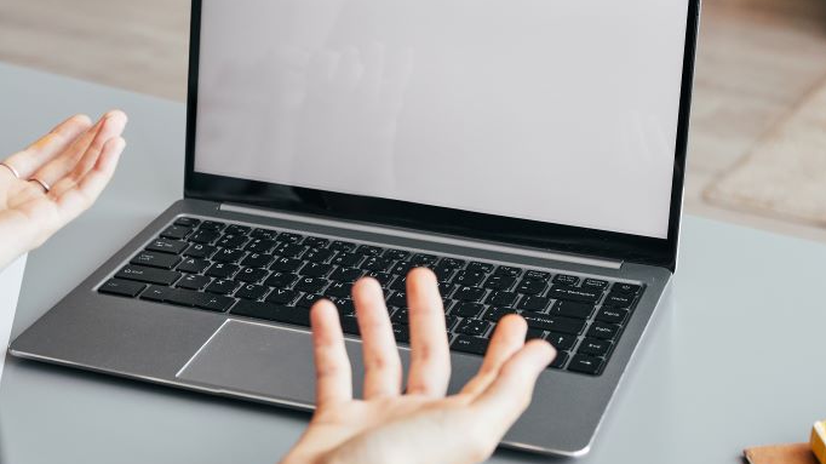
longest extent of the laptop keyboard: 0.3 m.
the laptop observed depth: 1.3 m.
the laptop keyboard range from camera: 1.2 m.
